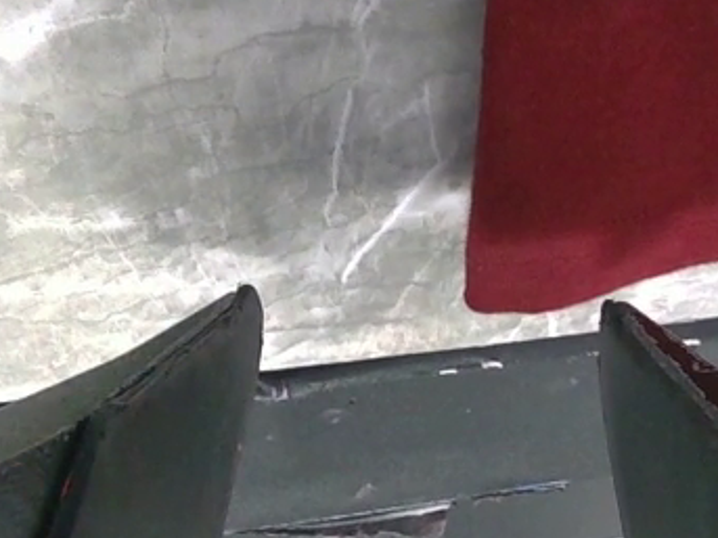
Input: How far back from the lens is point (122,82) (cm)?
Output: 13.2 centimeters
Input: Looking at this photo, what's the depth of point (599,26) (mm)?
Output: 129 millimeters
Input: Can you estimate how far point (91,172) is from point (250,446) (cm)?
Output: 9.6 centimeters
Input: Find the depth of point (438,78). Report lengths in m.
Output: 0.137 meters
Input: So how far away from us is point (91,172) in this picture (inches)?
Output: 5.7 inches
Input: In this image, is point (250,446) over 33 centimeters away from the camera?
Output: no
